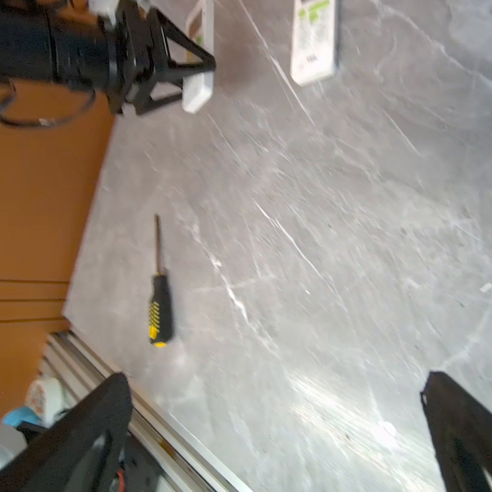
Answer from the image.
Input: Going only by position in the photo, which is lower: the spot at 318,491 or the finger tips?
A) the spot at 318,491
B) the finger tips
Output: A
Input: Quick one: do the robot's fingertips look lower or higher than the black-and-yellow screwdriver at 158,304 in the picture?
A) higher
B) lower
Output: B
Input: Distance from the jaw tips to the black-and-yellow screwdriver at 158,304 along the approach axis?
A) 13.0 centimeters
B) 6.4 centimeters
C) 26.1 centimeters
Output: C
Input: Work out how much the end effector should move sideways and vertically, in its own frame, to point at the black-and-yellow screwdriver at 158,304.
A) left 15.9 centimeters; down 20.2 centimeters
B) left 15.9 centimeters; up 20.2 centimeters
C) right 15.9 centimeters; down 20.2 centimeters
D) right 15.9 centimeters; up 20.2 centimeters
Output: A
